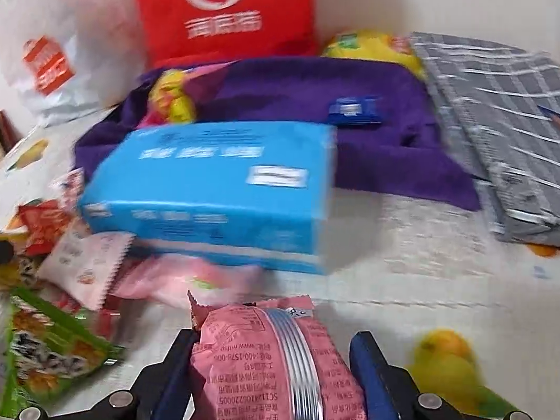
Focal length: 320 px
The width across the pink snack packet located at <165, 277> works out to 3.2 cm.
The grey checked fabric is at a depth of 28.2 cm.
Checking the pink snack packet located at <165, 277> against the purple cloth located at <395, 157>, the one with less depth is the pink snack packet.
